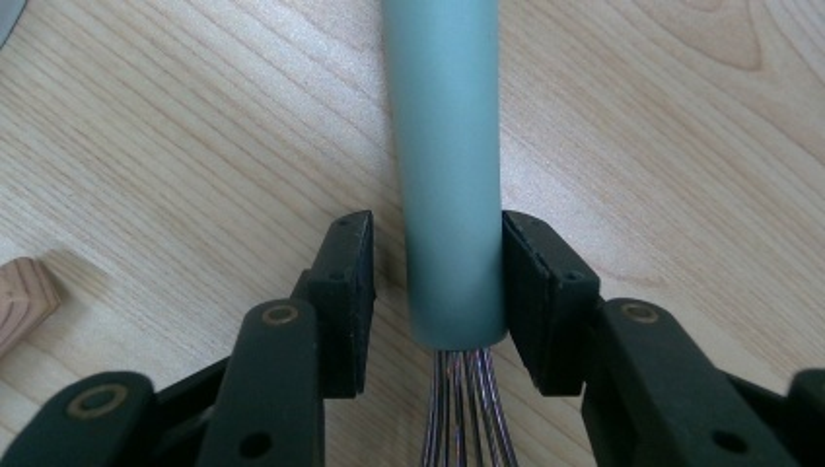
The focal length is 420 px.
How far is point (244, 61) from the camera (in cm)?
10.1
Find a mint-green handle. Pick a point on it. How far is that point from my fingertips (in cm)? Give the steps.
Where the fingertips would meet: pixel (444, 257), depth ~ 11.2 cm
Mint-green handle: pixel (438, 32), depth ~ 7.4 cm
Forward = object depth - fingertip depth = 7.4 - 11.2 = -3.8 cm
Right of the fingertips ~ -0.4 cm
Down from the fingertips ~ -4.2 cm
Straight-line distance = sqrt(forward**2 + right**2 + down**2) = sqrt((-3.8)**2 + (-0.4)**2 + (-4.2)**2) = 5.7 cm
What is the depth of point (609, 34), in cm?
10.9
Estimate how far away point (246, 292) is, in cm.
10.8
